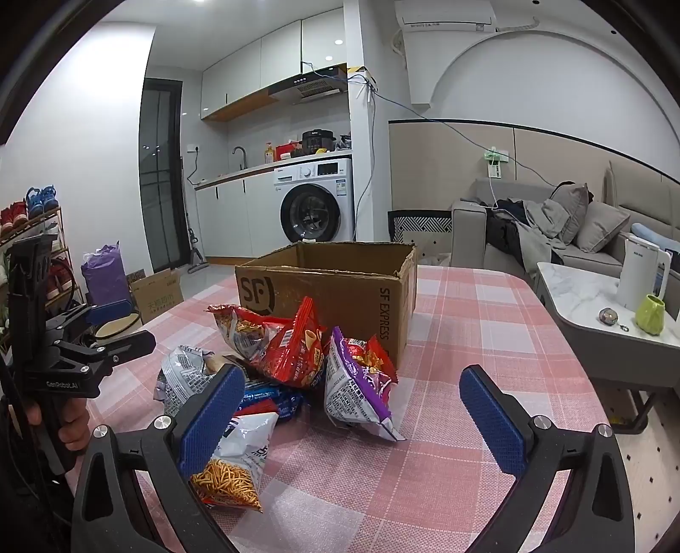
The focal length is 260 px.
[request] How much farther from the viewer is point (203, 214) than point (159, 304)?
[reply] approx. 1.43 m
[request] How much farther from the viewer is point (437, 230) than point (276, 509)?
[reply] approx. 2.39 m
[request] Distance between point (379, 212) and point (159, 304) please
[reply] approx. 1.87 m
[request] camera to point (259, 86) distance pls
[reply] approx. 2.06 m
